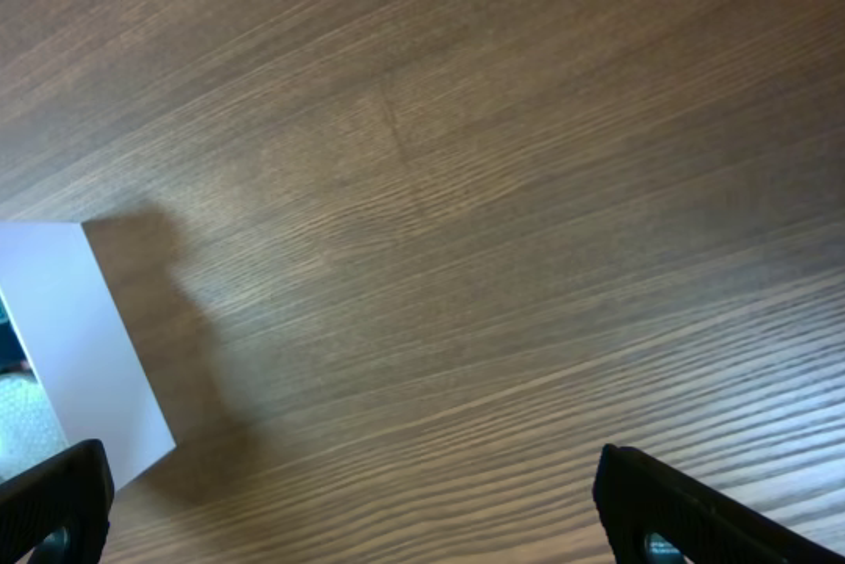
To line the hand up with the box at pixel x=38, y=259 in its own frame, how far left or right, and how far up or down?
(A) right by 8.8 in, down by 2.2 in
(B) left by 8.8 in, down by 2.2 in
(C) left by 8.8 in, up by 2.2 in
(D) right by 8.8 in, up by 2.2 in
(B)
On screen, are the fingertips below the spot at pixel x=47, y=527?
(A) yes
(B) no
(B)
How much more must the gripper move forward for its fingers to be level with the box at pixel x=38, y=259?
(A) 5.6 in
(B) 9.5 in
(B)
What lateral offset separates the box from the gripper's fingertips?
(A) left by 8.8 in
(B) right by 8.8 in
(A)
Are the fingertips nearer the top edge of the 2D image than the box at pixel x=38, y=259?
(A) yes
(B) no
(B)
